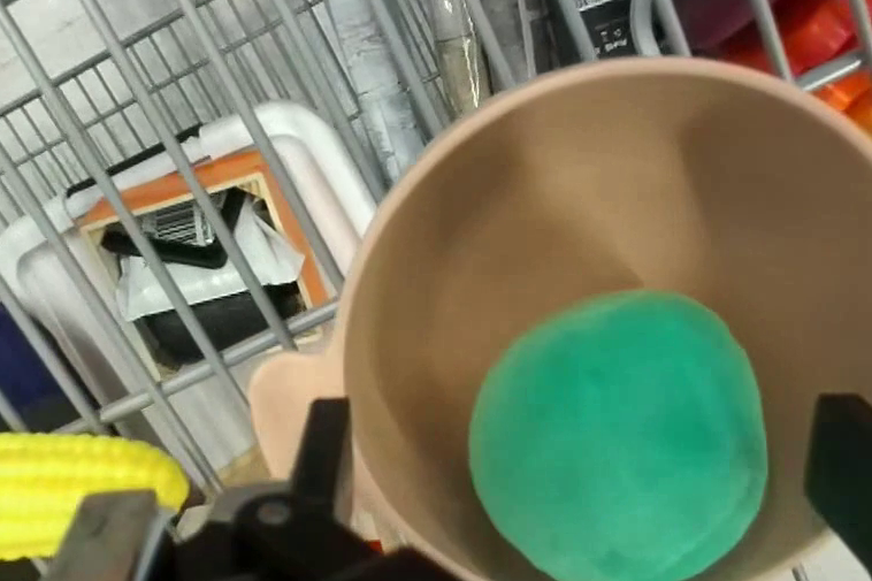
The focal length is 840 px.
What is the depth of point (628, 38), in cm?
66.3
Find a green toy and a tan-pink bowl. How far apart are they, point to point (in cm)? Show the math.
Green toy: pixel (619, 443), depth ≈ 18.4 cm
Tan-pink bowl: pixel (652, 174), depth ≈ 18.8 cm
Gap in the image plane ≈ 6.0 cm
Depth gap = 18.8 - 18.4 = 0.4 cm
Straight-line distance = √(gap in the image plane² + depth gap²) = √(6.0² + 0.4²) = 6.0 cm
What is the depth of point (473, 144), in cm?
16.9
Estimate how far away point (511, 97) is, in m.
0.160
